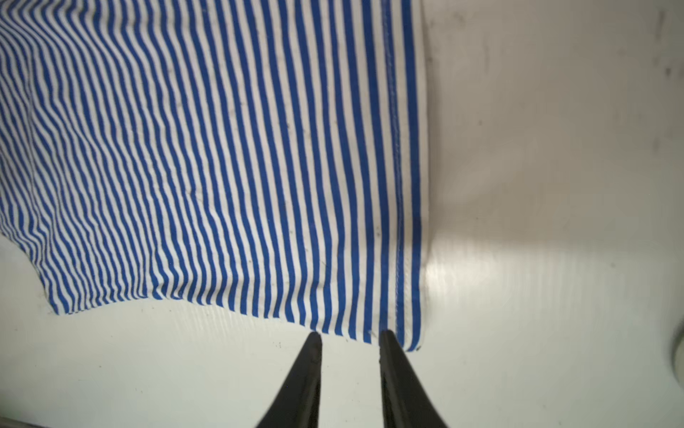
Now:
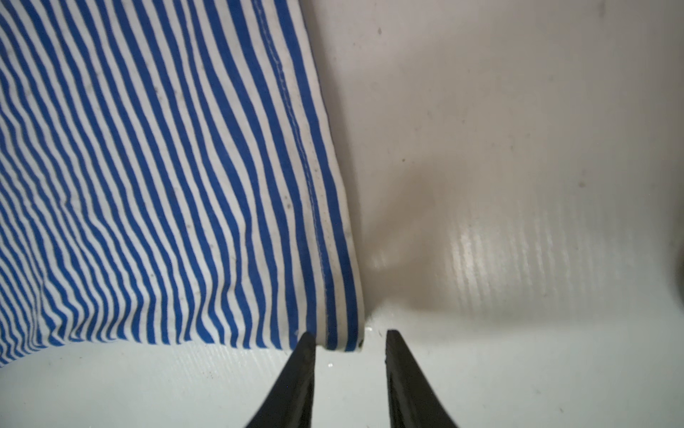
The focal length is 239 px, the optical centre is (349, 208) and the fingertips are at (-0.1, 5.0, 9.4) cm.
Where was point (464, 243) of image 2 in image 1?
[509, 288]
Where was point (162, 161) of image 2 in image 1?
[280, 179]
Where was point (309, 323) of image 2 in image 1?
[381, 326]
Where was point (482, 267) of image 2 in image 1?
[518, 308]
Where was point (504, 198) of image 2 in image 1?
[549, 262]
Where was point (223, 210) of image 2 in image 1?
[323, 226]
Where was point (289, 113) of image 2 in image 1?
[396, 168]
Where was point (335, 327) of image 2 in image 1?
[402, 334]
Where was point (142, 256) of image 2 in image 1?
[245, 246]
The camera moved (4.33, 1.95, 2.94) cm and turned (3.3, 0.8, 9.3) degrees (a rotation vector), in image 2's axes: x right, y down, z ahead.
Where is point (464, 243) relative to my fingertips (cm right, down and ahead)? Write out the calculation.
In image 1: (509, 288)
Lens distortion: small
Without the rotation = (509, 288) rotated by (-3.3, -0.8, -9.3) degrees = (519, 276)
Parallax in x = 519 - 464 = 55 px
Pixels from centre = 519 - 349 = 170 px
Depth = (focal length * move right - pixels from centre * move ahead) / parallax = (239 * 4.33 - 170 * 2.94) / 55 = (1034.87 - 499.8) / 55 = 535.07 / 55 = 9.7 cm
Right of the camera = (x - centre x) * depth / focal length = (464 - 349) * 9.7 / 239 = 4.7 cm
Down from the camera = (y - centre y) * depth / focal length = (243 - 208) * 9.7 / 239 = 1.4 cm
Offset = (right, down, depth) - fingertips = (4.7, 1.4, 9.7) - (-0.1, 5.0, 9.4) = (4.8, -3.6, 0.3) cm
Between the fingers? no
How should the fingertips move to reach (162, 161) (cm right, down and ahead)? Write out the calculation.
In image 1: (280, 179)
Lens distortion: small
Without the rotation = (280, 179) rotated by (-3.3, -0.8, -9.3) degrees = (274, 205)
Parallax in x = 274 - 162 = 112 px
Pixels from centre = 274 - 349 = -75 px
Depth = (focal length * move right - pixels from centre * move ahead) / parallax = (239 * 4.33 - (-75) * 2.94) / 112 = (1034.87 - (-220.5)) / 112 = 1255.37 / 112 = 11.2 cm
Right of the camera = (x - centre x) * depth / focal length = (162 - 349) * 11.2 / 239 = -8.8 cm
Down from the camera = (y - centre y) * depth / focal length = (161 - 208) * 11.2 / 239 = -2.2 cm
Offset = (right, down, depth) - fingertips = (-8.8, -2.2, 11.2) - (-0.1, 5.0, 9.4) = (-8.7, -7.2, 1.8) cm
Between the fingers? no
